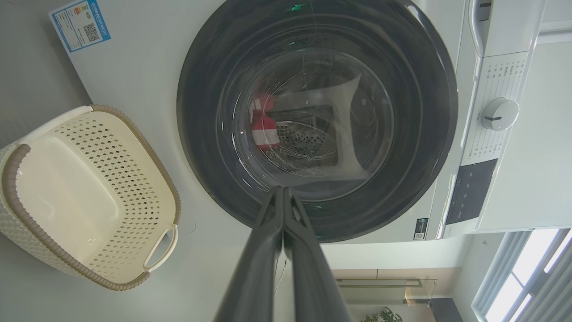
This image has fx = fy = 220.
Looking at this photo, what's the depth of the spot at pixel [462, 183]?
Roughly 0.347 metres.

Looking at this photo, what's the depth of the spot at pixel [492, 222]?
Roughly 0.394 metres.

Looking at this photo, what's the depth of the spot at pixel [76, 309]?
Roughly 0.390 metres.

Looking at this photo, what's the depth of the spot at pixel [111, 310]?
Roughly 0.462 metres.

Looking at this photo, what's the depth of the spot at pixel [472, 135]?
Roughly 0.305 metres.

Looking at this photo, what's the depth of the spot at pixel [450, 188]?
Roughly 0.354 metres.

